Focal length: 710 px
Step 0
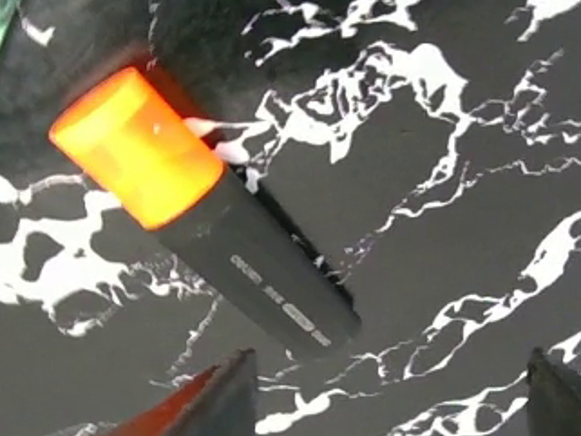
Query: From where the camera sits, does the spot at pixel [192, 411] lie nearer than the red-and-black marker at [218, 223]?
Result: Yes
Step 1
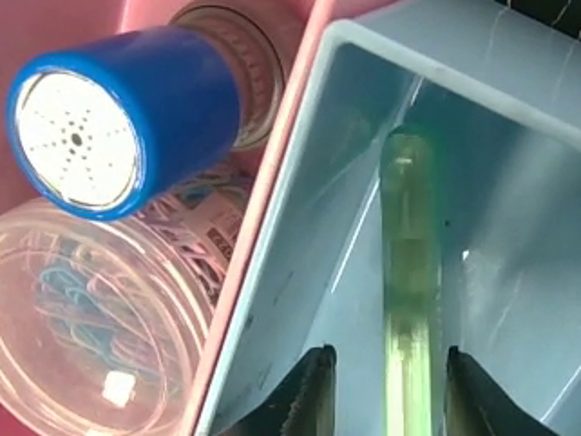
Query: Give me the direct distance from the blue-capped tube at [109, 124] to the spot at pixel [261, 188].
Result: Measured in 3D, the distance from the blue-capped tube at [109, 124] to the spot at pixel [261, 188] is 0.028 meters.
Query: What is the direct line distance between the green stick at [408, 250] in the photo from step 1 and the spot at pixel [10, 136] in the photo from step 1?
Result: The distance separating the green stick at [408, 250] in the photo from step 1 and the spot at pixel [10, 136] in the photo from step 1 is roughly 0.081 meters.
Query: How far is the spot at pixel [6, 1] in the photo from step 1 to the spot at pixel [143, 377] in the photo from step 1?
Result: The real-world distance between the spot at pixel [6, 1] in the photo from step 1 and the spot at pixel [143, 377] in the photo from step 1 is approximately 0.079 meters.
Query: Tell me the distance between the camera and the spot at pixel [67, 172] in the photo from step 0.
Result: The distance between the lens and the spot at pixel [67, 172] in the photo from step 0 is 0.197 meters.
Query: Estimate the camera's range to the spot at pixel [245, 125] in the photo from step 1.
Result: Looking through the camera, the spot at pixel [245, 125] in the photo from step 1 is about 0.140 meters away.
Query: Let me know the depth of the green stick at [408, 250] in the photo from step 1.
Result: The scene depth at the green stick at [408, 250] in the photo from step 1 is 0.156 meters.
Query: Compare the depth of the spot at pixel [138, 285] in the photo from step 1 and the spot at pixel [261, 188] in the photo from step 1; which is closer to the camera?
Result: Of the spot at pixel [138, 285] in the photo from step 1 and the spot at pixel [261, 188] in the photo from step 1, the camera is closer to the spot at pixel [261, 188] in the photo from step 1.
